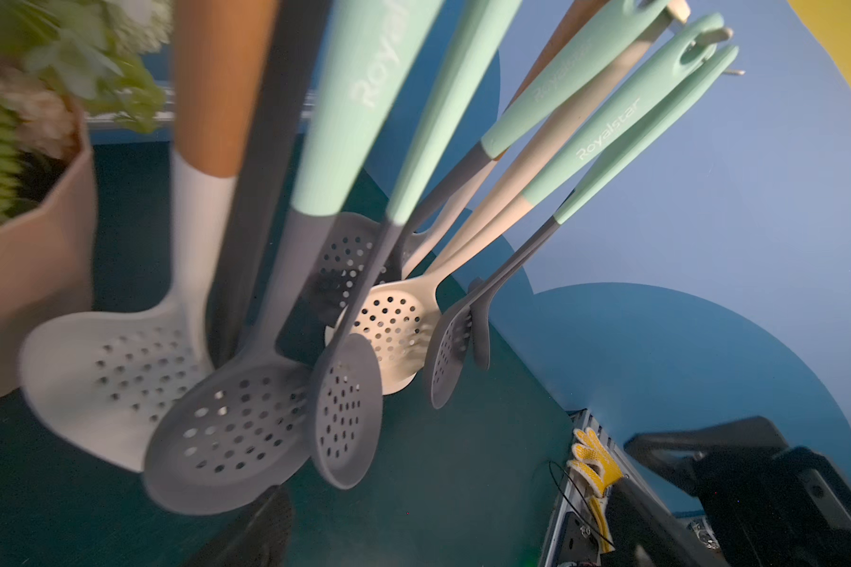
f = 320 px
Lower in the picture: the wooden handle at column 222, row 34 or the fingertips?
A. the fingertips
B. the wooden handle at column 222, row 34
A
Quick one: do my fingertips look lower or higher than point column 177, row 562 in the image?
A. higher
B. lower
A
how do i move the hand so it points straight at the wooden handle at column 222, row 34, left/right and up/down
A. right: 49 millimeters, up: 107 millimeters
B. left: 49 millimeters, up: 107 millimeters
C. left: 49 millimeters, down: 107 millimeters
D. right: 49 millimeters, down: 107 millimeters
B
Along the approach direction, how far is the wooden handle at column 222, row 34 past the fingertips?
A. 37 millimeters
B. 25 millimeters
B
